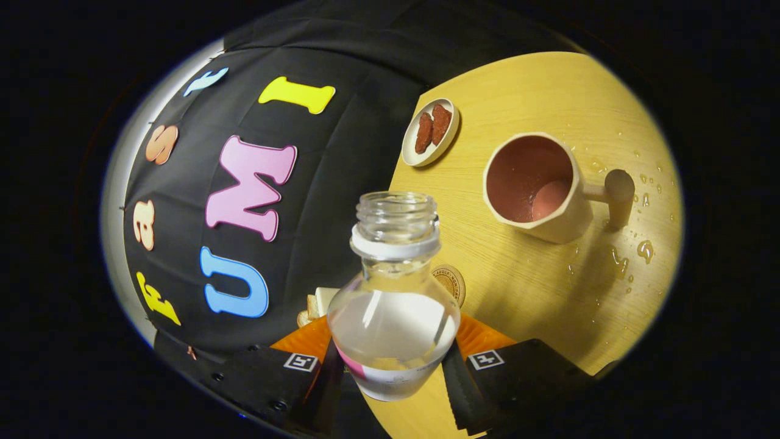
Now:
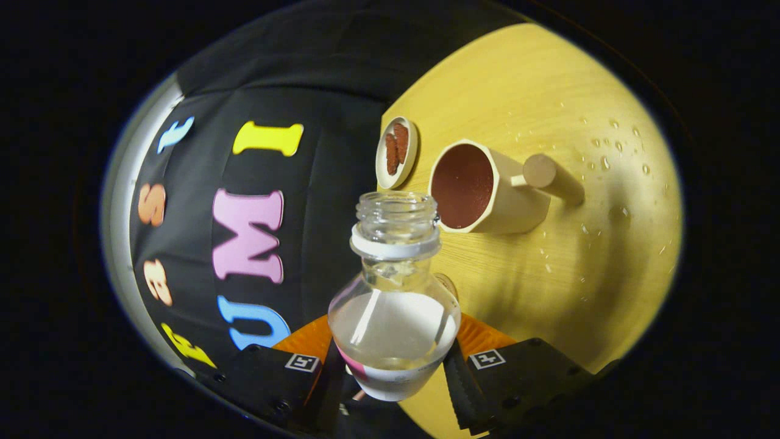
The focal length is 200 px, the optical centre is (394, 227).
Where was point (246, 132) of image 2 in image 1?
[276, 85]
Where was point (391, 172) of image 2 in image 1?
[419, 150]
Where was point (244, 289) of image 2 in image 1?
[231, 243]
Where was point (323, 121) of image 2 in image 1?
[357, 88]
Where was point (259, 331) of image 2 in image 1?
[236, 291]
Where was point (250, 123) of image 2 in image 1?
[282, 78]
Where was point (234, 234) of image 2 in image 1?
[236, 182]
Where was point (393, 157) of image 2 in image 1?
[425, 136]
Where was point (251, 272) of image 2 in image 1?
[243, 224]
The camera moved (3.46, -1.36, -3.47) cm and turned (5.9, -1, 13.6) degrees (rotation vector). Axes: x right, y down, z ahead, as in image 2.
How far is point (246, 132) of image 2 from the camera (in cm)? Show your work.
Same point in image 1: (276, 85)
Lens distortion: too large to triangulate
Depth ≈ 56.7 cm
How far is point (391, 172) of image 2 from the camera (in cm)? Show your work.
Same point in image 1: (419, 150)
Lens distortion: too large to triangulate
Depth ≈ 50.9 cm
